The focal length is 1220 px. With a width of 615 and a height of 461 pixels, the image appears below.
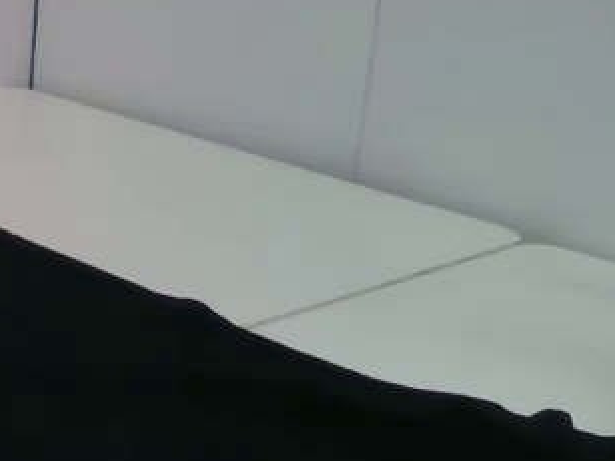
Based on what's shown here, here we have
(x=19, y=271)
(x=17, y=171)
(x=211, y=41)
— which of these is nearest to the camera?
(x=19, y=271)

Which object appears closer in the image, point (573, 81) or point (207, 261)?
point (207, 261)

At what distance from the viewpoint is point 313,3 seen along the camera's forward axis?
3.373 feet

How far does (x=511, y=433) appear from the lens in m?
0.539

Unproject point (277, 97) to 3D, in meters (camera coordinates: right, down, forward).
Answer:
(-0.026, -0.115, 1.062)

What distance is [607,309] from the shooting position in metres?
0.786

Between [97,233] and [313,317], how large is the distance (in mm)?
166

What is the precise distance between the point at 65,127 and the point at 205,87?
127 millimetres

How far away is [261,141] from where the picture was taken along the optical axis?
107.9 cm

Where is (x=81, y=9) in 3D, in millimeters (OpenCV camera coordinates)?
(-209, -206, 1164)

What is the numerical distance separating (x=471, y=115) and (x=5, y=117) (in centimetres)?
39.9

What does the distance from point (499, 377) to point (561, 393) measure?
34 mm

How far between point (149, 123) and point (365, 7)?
0.833ft

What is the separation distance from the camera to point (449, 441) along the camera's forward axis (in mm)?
527

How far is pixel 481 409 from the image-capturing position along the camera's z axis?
1.843 feet

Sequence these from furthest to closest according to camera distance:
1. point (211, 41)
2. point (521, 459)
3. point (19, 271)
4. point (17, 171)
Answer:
1. point (211, 41)
2. point (17, 171)
3. point (19, 271)
4. point (521, 459)

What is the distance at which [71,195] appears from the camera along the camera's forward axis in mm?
857

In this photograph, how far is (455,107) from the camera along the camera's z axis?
972 millimetres

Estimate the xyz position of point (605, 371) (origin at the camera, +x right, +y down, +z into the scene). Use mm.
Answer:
(165, 79, 666)

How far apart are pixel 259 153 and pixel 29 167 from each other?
23.3 centimetres

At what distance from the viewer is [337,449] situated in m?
0.509

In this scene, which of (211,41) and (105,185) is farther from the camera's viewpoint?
(211,41)

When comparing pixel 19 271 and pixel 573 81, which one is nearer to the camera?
pixel 19 271
